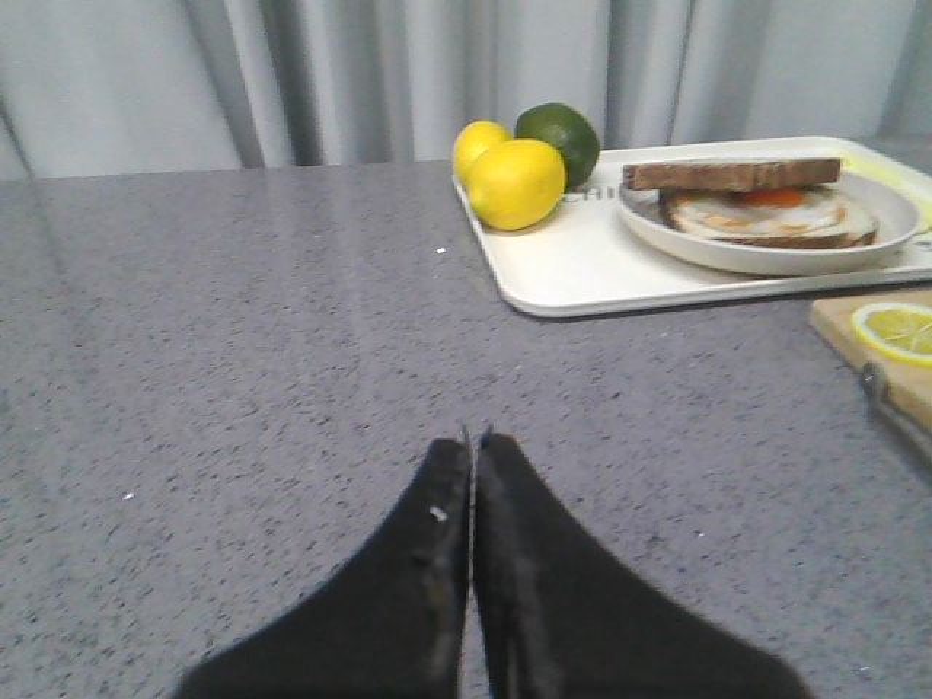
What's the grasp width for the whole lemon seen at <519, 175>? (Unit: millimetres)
71 mm
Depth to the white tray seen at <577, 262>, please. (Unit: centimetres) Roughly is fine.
49 cm
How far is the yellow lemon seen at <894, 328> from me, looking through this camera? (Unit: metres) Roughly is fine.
0.38 m
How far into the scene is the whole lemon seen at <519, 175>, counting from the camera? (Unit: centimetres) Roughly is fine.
51 cm
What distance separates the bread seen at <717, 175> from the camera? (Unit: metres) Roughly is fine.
0.46 m
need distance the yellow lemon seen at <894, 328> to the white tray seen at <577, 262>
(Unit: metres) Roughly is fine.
0.19 m
